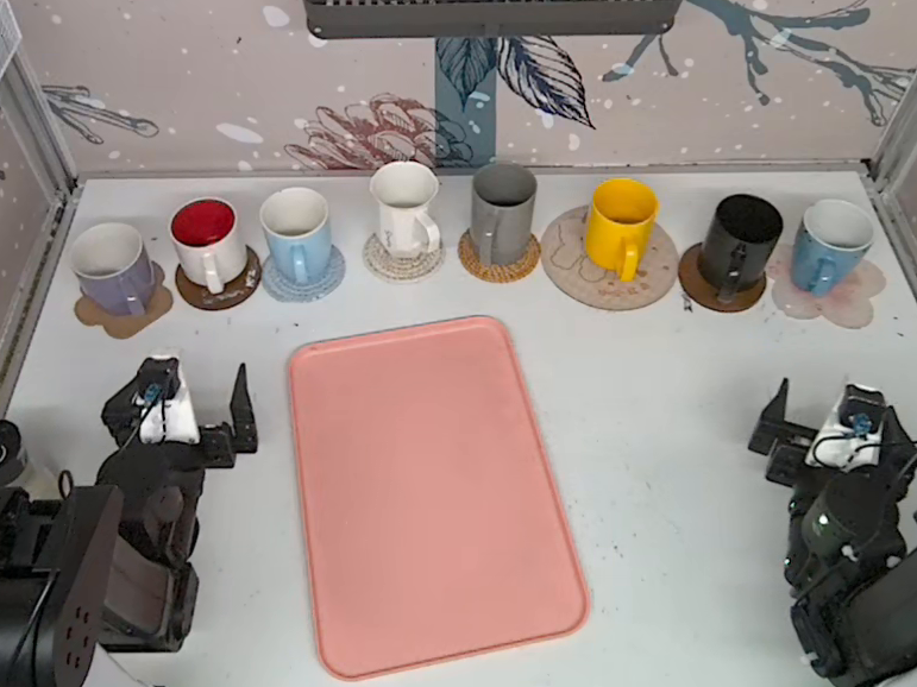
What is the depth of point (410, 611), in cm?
84.0
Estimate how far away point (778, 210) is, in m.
1.05
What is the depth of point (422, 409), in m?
1.00
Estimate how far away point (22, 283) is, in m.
1.18
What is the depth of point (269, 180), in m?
1.26
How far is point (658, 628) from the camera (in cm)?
83.7
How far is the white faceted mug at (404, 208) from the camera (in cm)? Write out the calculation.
Actual span: about 12.2 cm
Edges: (404, 159), (404, 257)
Span in pixels = 257 - 159 = 98 px
Focal length: about 860 px
Distance = focal length * actual span / span in pixels = 860 * 12.2 / 98 = 107.1 cm
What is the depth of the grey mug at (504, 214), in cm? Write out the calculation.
Actual span: about 13.0 cm
Edges: (504, 162), (504, 265)
Span in pixels = 265 - 162 = 103 px
Distance = focal length * actual span / span in pixels = 860 * 13.0 / 103 = 108.5 cm
